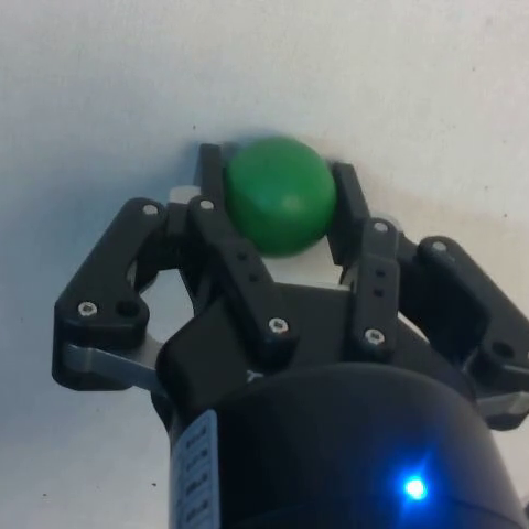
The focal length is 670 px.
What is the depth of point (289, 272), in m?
0.29
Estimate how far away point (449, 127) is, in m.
0.24
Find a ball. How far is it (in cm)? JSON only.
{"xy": [278, 195], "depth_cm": 21.6}
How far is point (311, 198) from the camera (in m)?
0.22
